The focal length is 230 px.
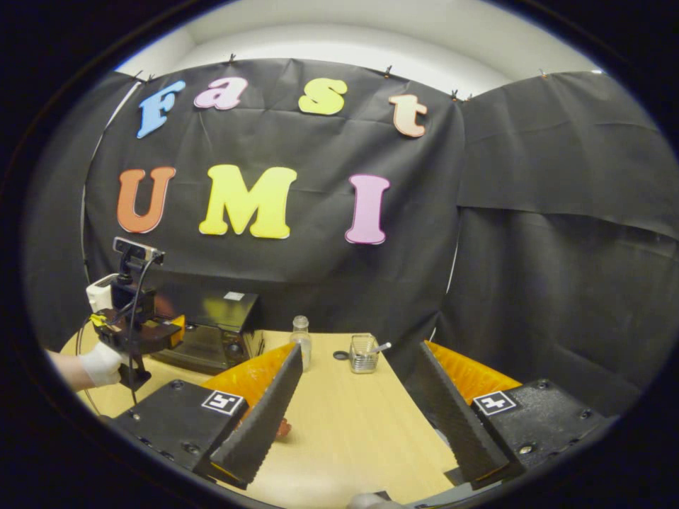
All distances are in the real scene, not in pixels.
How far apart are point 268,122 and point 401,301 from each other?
104.0 centimetres

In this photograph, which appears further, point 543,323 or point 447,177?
point 447,177

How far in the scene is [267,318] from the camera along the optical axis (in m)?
0.864

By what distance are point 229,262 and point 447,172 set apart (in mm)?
1020

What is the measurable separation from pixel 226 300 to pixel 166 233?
47.7 centimetres

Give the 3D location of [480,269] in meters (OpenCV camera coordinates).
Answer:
(0.553, 0.064, 0.765)

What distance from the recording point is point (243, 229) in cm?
80.3

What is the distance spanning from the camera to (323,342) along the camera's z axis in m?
0.752

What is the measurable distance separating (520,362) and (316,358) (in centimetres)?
70.2

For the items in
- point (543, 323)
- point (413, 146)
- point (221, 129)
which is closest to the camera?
point (543, 323)

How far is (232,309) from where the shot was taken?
1.759 feet

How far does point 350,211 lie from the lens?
843 mm

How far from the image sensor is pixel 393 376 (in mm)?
564

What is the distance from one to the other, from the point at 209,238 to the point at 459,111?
1.365 metres

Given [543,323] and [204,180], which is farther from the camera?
[204,180]

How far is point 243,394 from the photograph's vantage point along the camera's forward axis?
7.9 centimetres

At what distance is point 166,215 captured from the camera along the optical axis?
707mm

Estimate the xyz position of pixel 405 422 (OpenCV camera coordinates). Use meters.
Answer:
(0.144, 0.444, 0.368)

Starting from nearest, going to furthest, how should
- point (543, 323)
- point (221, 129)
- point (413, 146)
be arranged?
1. point (543, 323)
2. point (221, 129)
3. point (413, 146)

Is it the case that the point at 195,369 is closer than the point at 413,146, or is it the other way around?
the point at 195,369

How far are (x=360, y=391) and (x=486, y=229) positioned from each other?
2.584 ft

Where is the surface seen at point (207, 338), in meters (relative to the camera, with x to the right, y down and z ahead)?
(-0.322, 0.222, 0.440)

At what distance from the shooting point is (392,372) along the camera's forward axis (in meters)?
0.581
